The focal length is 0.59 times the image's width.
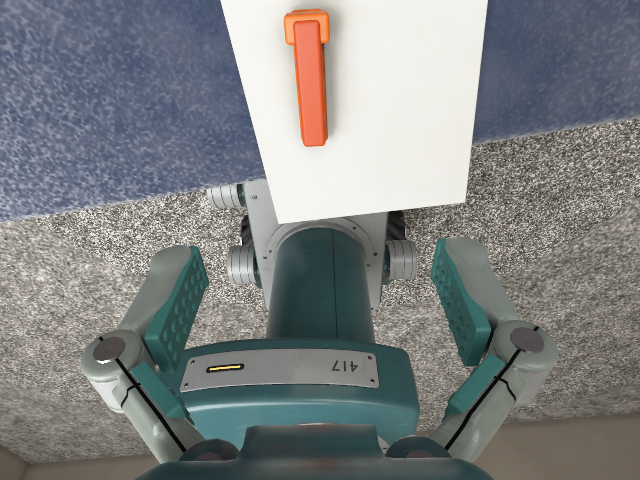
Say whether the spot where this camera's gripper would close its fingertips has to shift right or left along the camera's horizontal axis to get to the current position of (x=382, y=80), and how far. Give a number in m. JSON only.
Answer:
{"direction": "right", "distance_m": 0.048}

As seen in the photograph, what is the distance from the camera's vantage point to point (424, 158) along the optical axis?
13.22 inches

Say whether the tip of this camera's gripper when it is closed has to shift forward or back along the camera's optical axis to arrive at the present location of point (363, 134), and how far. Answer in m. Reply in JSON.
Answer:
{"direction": "forward", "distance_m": 0.202}

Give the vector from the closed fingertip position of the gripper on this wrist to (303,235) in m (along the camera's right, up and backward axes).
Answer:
(-0.028, 0.014, -0.559)

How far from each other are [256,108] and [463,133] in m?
0.171

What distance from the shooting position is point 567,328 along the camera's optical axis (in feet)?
5.330

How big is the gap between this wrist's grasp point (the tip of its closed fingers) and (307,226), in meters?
0.571

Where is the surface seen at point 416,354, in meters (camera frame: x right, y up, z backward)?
(0.434, -0.515, -1.740)

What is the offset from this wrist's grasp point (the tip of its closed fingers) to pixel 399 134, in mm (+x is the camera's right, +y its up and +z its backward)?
(67, 94, -202)

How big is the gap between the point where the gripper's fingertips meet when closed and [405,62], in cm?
22.5

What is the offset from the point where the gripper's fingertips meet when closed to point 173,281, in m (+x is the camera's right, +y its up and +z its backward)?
(-0.038, -0.005, 0.017)

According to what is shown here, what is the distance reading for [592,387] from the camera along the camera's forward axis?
191.5cm

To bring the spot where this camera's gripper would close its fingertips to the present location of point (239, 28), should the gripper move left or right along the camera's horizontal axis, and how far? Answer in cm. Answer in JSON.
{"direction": "left", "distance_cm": 5.6}

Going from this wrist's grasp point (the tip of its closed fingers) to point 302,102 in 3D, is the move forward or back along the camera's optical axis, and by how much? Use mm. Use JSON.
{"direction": "forward", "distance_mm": 164}

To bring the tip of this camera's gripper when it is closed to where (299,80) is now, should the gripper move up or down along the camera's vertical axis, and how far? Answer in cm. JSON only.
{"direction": "up", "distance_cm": 11.9}

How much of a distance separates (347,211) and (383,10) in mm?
168

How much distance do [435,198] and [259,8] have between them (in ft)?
0.703

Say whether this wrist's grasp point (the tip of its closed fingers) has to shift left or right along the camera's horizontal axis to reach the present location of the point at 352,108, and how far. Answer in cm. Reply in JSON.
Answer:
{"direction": "right", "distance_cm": 2.6}

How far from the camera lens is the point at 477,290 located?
0.314ft

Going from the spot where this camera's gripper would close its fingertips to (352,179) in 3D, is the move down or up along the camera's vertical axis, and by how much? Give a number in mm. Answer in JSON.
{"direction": "up", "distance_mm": 60}
